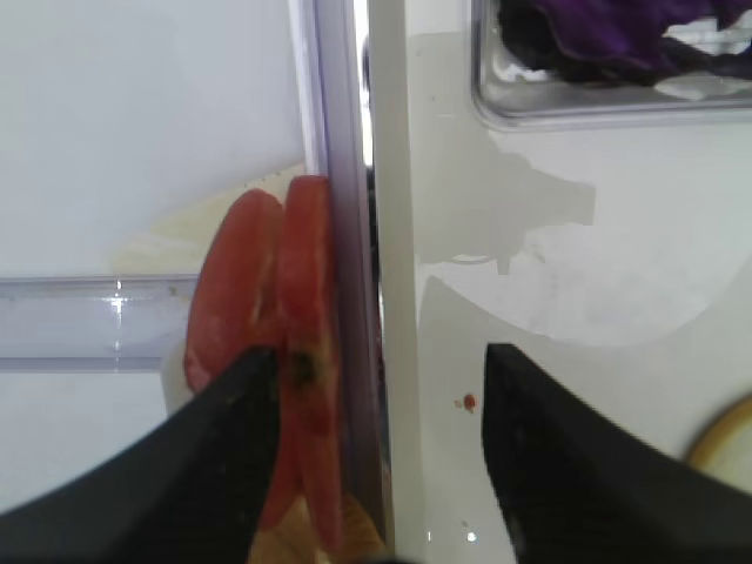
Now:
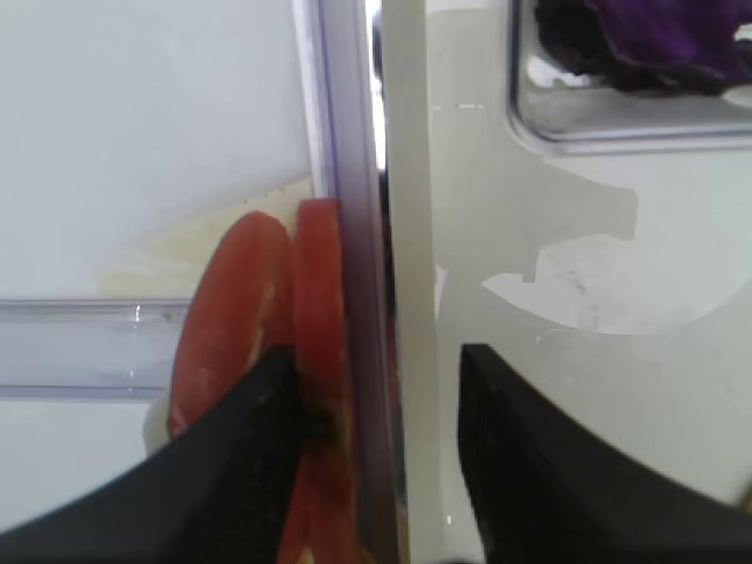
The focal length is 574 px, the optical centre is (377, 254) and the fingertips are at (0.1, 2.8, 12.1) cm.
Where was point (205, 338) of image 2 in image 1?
[216, 295]
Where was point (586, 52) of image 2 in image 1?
[540, 49]
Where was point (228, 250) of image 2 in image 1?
[237, 219]
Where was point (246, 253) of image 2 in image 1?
[248, 224]
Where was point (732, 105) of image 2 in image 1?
[662, 93]
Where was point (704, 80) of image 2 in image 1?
[636, 71]
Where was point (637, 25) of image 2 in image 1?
[580, 24]
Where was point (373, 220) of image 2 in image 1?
[360, 200]
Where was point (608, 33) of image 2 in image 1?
[555, 32]
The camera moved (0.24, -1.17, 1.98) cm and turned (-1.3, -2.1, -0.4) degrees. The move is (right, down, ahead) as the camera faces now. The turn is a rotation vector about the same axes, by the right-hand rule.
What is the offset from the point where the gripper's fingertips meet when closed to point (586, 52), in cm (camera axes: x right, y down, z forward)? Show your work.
Match in image 1: (540, 49)
Lens distortion: small
With the camera's turn undone = (540, 49) rotated by (1.3, 2.1, 0.4) degrees = (566, 33)
Disparity in x = 566 - 586 = -20 px
Pixels from centre = 566 - 377 = 189 px
Depth = (focal length * move right - pixels from centre * move ahead) / disparity = (574 * 0.24 - 189 * 1.98) / (-20) = (137.76 - 374.22) / (-20) = -236.46 / (-20) = 11.8 cm
Right of the camera = (x - centre x) * depth / focal length = (586 - 377) * 11.8 / 574 = 4.3 cm
Down from the camera = (y - centre y) * depth / focal length = (52 - 254) * 11.8 / 574 = -4.2 cm
Offset = (right, down, depth) - fingertips = (4.3, -4.2, 11.8) - (0.1, 2.8, 12.1) = (4.2, -7.0, -0.3) cm
Between the fingers? no
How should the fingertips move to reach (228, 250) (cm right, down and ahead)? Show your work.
Match in image 1: (237, 219)
Lens distortion: small
With the camera's turn undone = (237, 219) rotated by (1.3, 2.1, 0.4) degrees = (259, 205)
Disparity in y = 205 - 250 = -45 px
Pixels from centre = 205 - 254 = -49 px
Depth = (focal length * move down - pixels from centre * move ahead) / disparity = (574 * (-1.17) - (-49) * 1.98) / (-45) = (-671.58 - (-97.02)) / (-45) = -574.56 / (-45) = 12.8 cm
Right of the camera = (x - centre x) * depth / focal length = (228 - 377) * 12.8 / 574 = -3.3 cm
Down from the camera = (y - centre y) * depth / focal length = (250 - 254) * 12.8 / 574 = -0.1 cm
Offset = (right, down, depth) - fingertips = (-3.3, -0.1, 12.8) - (0.1, 2.8, 12.1) = (-3.4, -2.9, 0.7) cm
Between the fingers? no
